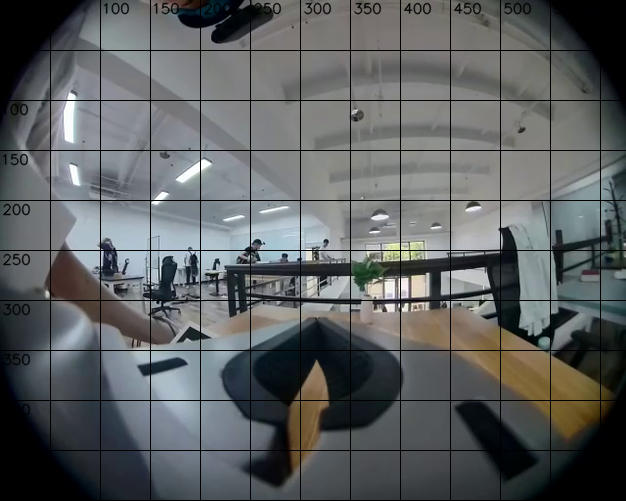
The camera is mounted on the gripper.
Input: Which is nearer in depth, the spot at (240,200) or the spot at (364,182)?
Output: The spot at (364,182).
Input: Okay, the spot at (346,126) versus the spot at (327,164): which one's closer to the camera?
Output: The spot at (346,126).
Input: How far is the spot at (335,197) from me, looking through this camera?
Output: About 5.66 metres.
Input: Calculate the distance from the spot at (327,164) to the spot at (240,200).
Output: About 3.77 metres.
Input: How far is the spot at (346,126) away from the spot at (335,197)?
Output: About 3.09 metres.
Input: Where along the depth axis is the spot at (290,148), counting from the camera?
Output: About 2.18 metres.
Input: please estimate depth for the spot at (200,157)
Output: About 2.85 metres.
